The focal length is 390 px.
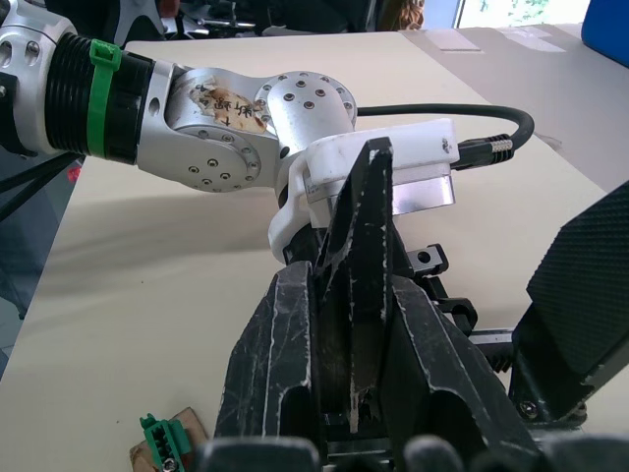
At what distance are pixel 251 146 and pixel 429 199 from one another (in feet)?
0.349

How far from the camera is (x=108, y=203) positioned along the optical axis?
0.864 feet

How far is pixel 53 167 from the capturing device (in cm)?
20.5

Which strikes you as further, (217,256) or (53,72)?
(217,256)

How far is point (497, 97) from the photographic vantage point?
0.418 meters

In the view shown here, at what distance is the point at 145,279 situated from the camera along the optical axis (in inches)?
8.52

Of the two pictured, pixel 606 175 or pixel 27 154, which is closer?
pixel 27 154

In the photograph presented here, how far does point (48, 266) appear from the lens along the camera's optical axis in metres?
0.219

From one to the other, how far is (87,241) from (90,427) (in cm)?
12.2

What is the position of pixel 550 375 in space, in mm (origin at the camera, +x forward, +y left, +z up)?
(105, -63, -37)

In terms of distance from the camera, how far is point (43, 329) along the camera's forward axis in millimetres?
189

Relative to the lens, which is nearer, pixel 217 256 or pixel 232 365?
pixel 232 365

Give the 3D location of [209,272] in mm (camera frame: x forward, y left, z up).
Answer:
(223, 64, -19)

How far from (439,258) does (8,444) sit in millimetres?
190

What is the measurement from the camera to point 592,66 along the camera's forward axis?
1.631 feet

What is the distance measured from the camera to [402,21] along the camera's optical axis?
1119 mm

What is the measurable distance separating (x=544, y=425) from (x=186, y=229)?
0.701ft

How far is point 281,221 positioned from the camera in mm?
164

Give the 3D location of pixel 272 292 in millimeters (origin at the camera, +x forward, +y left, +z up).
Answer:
(74, 9, -10)

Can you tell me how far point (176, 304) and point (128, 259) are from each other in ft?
0.162

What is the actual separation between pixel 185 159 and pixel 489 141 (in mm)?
141

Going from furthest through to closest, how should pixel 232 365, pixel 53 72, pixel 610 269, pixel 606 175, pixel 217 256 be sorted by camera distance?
pixel 606 175 → pixel 217 256 → pixel 53 72 → pixel 610 269 → pixel 232 365

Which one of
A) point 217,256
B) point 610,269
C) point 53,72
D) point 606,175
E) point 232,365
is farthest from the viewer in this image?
point 606,175
